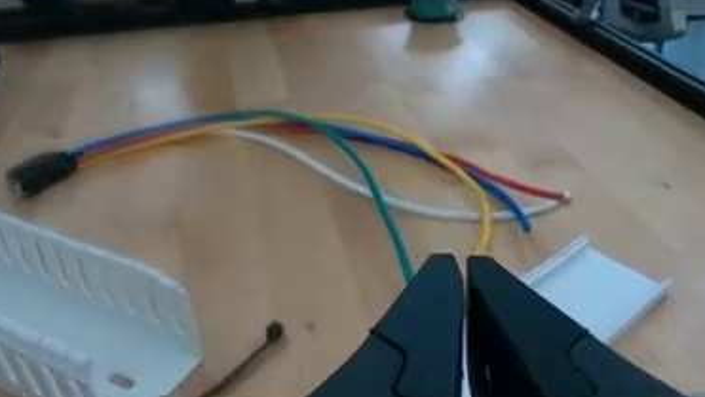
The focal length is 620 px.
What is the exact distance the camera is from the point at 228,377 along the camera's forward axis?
28.0cm

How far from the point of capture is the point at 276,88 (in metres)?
0.569

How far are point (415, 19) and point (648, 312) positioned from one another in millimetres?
505

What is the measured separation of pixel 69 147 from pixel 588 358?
1.546 ft

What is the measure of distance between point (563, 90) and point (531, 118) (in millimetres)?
76

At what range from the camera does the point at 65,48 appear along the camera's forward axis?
0.670 m

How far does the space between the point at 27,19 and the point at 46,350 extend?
22.04 inches

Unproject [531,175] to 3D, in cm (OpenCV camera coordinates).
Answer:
(12.7, -1.6, 43.3)

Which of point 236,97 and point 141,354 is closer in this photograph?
point 141,354

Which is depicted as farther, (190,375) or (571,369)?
(190,375)

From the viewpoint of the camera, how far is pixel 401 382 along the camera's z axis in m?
0.064

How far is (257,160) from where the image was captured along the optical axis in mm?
453

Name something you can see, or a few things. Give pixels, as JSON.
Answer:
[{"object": "cables", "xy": [337, 139]}]

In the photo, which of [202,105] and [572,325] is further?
[202,105]

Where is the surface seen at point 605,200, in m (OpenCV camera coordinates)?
(0.170, 0.001, 0.406)

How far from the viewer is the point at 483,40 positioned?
0.670m

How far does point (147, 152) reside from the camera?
46.5cm

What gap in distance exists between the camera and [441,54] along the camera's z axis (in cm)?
63.8
